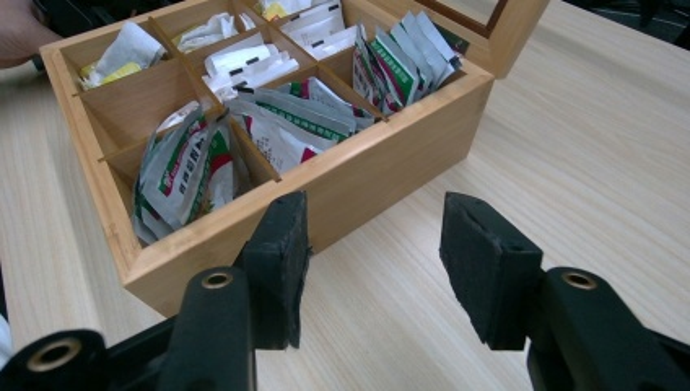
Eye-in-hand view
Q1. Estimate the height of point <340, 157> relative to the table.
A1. It's 7.4cm up.

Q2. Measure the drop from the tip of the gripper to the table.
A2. The tips are 11.5cm up.

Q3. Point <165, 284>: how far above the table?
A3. It's 5.9cm up.

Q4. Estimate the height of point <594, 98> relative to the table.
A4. It's 0.0cm up.

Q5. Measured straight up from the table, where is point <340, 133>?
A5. Its height is 7.0cm.

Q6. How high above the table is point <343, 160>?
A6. It's 7.4cm up.

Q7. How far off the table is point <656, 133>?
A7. It's 0.0cm up.

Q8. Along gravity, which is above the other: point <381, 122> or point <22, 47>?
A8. It's point <381, 122>.

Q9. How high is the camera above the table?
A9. The camera is at 21.0cm.

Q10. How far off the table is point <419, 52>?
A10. It's 9.0cm up.

